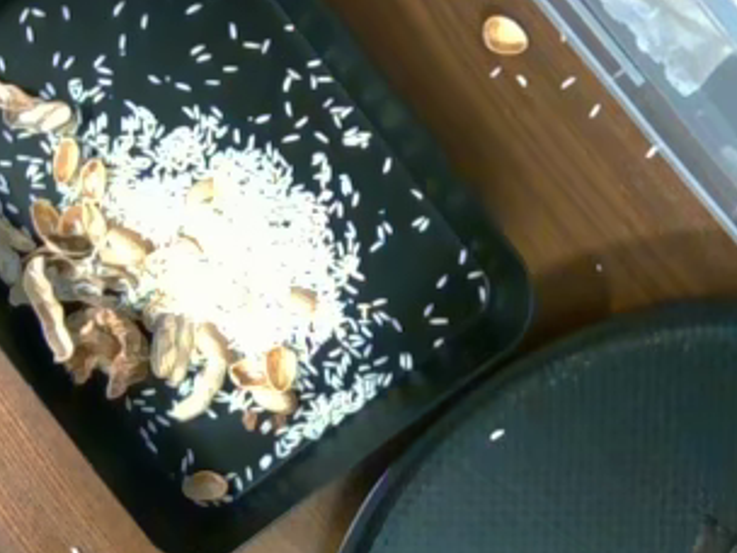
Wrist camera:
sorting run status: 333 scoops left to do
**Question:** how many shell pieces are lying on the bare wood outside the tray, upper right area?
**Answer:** There's one shell piece on the wood there.

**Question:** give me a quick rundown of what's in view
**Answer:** A black rectangular tray on a wooden surface holds a bright pile of white rice-like grains, with tan and brown shells along its left and lower side. A round black object with a textured surface sits at lower right, and part of a clear plastic container shows at upper right. A few grains and one shell piece lie loose on the wood.

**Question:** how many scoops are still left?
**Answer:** 333 scoops

**Question:** What's the range from the camera to the stray nut at (505, 37)? Roughly is fine.
**Answer:** 352 millimeters

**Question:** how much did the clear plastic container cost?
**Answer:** Can't tell its price from the photo.

